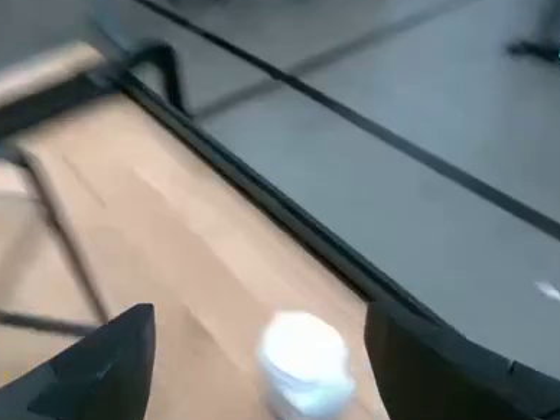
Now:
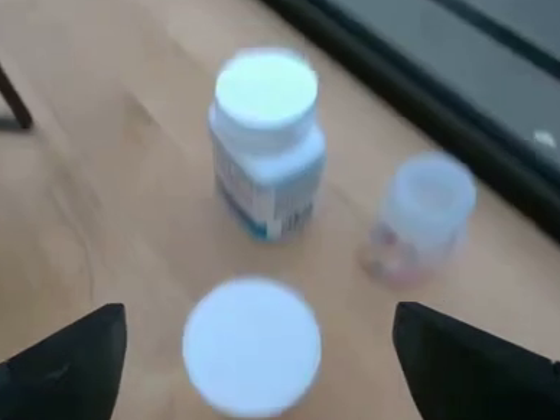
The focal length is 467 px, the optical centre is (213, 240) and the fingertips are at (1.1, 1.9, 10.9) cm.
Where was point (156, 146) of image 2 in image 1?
[213, 359]
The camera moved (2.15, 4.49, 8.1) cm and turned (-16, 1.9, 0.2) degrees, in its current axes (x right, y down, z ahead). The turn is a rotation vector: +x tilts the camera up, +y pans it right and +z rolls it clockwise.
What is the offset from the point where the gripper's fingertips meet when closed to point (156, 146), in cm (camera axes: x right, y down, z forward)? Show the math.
Match in image 1: (213, 359)
Lens distortion: small
With the camera's turn undone = (213, 359) rotated by (16, -1.9, -0.2) degrees = (198, 226)
Shift in y = 226 - 146 = 80 px
Pixels from centre = 226 - 240 = -14 px
Depth = (focal length * move down - pixels from centre * move ahead) / shift = (467 * 4.49 - (-14) * 8.1) / 80 = (2096.83 - (-113.4)) / 80 = 2210.23 / 80 = 27.6 cm
Right of the camera = (x - centre x) * depth / focal length = (156 - 213) * 27.6 / 467 = -3.4 cm
Down from the camera = (y - centre y) * depth / focal length = (146 - 240) * 27.6 / 467 = -5.6 cm
From the fingertips = (right, down, depth) - fingertips = (-3.4, -5.6, 27.6) - (1.1, 1.9, 10.9) = (-4.5, -7.5, 16.7) cm
Between the fingers? no
